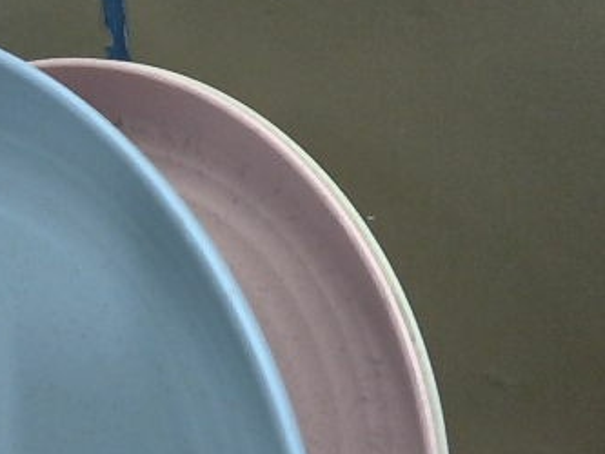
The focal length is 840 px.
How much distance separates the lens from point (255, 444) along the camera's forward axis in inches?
6.28

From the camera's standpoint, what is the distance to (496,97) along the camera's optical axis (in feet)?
0.77

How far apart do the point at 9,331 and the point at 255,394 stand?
0.206 ft

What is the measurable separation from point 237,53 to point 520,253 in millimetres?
104

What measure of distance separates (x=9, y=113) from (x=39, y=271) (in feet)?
0.12

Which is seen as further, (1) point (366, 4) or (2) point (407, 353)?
(1) point (366, 4)

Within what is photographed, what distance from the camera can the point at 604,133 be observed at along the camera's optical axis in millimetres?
224

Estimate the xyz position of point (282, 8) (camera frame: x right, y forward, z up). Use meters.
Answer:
(-0.006, 0.256, 0.068)

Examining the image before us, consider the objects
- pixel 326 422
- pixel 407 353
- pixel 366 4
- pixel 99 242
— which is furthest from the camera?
pixel 366 4

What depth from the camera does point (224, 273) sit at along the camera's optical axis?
15.9 centimetres

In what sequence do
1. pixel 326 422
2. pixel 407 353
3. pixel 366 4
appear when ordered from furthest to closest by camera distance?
pixel 366 4, pixel 326 422, pixel 407 353

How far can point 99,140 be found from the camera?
0.17 metres

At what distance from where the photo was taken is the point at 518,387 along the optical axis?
23.0cm

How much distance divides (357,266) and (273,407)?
0.207 feet

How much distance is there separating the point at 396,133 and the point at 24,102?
112 mm

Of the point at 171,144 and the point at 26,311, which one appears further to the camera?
the point at 171,144

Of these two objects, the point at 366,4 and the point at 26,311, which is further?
the point at 366,4

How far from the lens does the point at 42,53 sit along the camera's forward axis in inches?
11.34

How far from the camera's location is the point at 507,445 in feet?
0.76

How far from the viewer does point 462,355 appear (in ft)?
0.77

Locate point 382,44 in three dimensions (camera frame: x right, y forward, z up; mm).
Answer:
(24, 245, 54)

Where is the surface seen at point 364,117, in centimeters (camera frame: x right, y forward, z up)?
(1.8, 24.6, 3.2)

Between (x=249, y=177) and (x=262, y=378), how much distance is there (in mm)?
84
